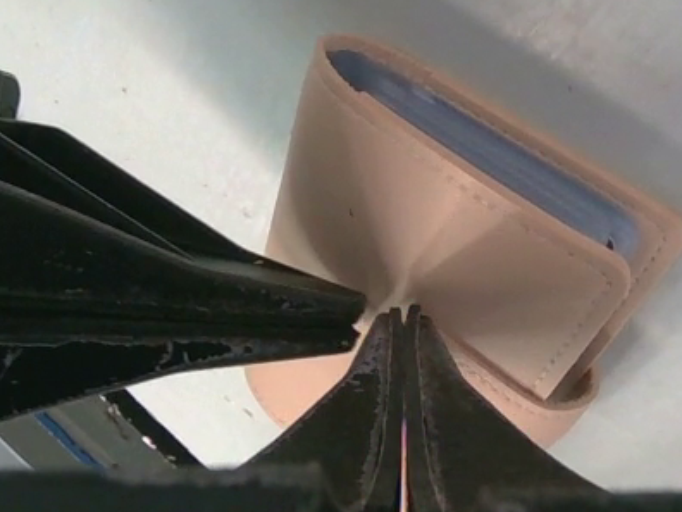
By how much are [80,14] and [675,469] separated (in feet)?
0.604

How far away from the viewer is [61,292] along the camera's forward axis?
113 millimetres

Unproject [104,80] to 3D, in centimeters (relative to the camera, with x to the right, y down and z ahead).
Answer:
(-6.3, -4.7, 20.4)

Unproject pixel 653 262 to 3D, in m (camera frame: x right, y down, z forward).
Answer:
(0.058, 0.001, 0.133)

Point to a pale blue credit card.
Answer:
(502, 169)

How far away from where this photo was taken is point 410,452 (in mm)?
82

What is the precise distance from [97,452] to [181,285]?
0.252m

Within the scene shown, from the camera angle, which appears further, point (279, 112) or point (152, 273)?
point (279, 112)

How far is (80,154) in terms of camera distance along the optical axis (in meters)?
0.158

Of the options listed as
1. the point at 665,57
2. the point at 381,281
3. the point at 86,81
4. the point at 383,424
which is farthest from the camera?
the point at 86,81

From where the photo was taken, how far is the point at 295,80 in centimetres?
16.6

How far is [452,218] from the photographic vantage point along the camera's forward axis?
13.2 centimetres

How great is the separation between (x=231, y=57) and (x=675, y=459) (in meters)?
0.137

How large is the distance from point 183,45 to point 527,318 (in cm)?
10.6

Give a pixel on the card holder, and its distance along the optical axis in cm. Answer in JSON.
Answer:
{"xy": [460, 237], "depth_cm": 13.3}

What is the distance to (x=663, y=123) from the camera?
0.406 feet

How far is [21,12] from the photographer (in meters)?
0.209

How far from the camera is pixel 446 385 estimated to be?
10.3 centimetres

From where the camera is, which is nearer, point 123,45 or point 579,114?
point 579,114
